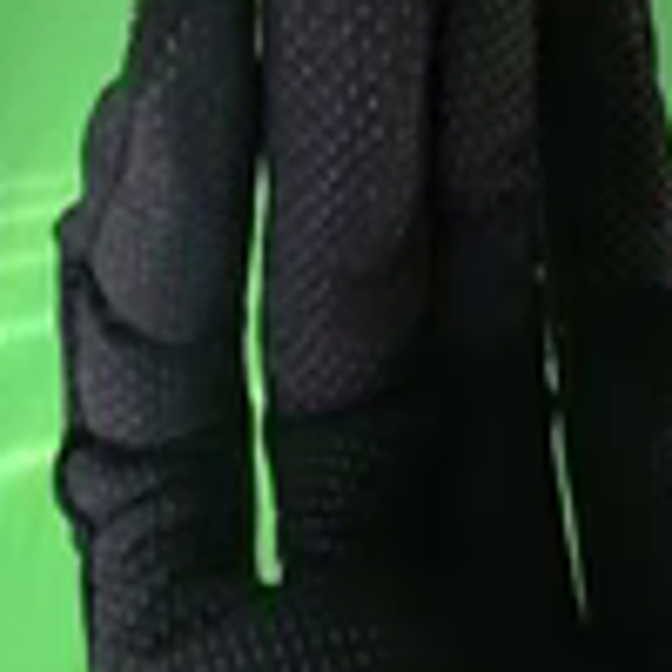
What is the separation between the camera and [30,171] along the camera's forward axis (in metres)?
1.244

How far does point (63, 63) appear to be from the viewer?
122.6 cm

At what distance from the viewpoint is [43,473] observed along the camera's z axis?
4.276ft

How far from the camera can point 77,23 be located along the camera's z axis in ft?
3.998

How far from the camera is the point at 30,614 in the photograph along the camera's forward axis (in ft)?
4.343
